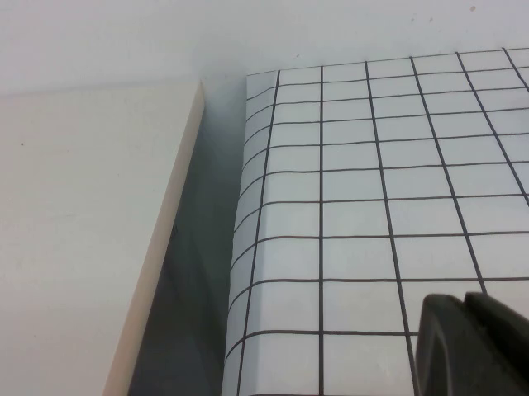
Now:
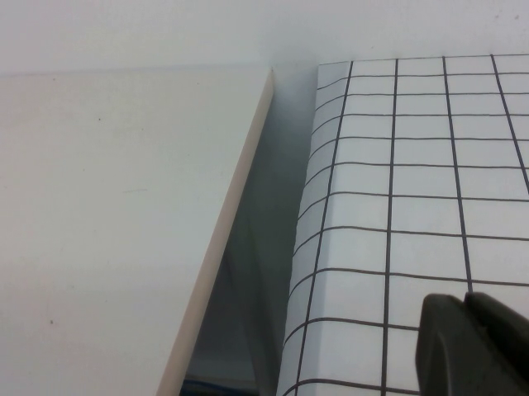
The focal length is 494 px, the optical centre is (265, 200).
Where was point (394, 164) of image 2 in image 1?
[323, 170]
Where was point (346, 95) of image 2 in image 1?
[275, 104]
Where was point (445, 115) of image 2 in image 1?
[370, 118]
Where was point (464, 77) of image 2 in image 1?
[385, 80]
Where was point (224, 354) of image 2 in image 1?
[178, 372]
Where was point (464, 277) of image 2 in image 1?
[394, 277]
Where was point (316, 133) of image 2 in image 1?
[248, 143]
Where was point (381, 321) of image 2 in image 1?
[317, 328]
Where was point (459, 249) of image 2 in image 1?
[387, 250]
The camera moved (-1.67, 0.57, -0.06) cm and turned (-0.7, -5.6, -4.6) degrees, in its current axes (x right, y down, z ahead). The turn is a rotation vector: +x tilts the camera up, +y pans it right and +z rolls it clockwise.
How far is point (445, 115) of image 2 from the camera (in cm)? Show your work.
In image 1: (370, 118)
Lens distortion: small
Without the rotation = (370, 118) rotated by (0.7, 5.6, 4.6) degrees = (429, 120)
Shift in x = 429 − 445 = -16 px
Pixels from centre = 429 − 265 = 164 px
Depth = (focal length × move right − pixels from centre × move ahead) ÷ shift = (494 × (-1.67) − 164 × (-0.06)) ÷ (-16) = (-824.98 − (-9.84)) ÷ (-16) = -815.14 ÷ (-16) = 50.9 cm
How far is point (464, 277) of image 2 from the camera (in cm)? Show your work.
In image 1: (394, 277)
Lens distortion: small
Without the rotation = (394, 277) rotated by (0.7, 5.6, 4.6) degrees = (440, 285)
Shift in x = 440 − 464 = -24 px
Pixels from centre = 440 − 265 = 175 px
Depth = (focal length × move right − pixels from centre × move ahead) ÷ shift = (494 × (-1.67) − 175 × (-0.06)) ÷ (-24) = (-824.98 − (-10.5)) ÷ (-24) = -814.48 ÷ (-24) = 33.9 cm
